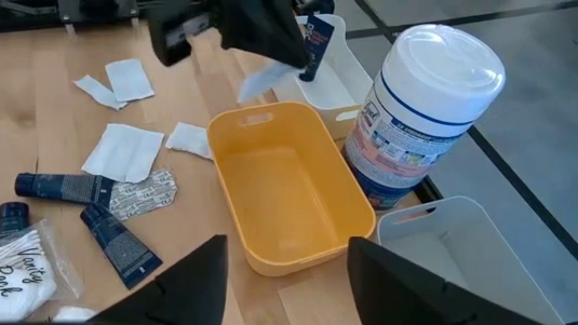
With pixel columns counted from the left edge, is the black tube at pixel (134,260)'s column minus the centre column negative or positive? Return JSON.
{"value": "negative"}

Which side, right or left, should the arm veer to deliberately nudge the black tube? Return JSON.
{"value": "left"}

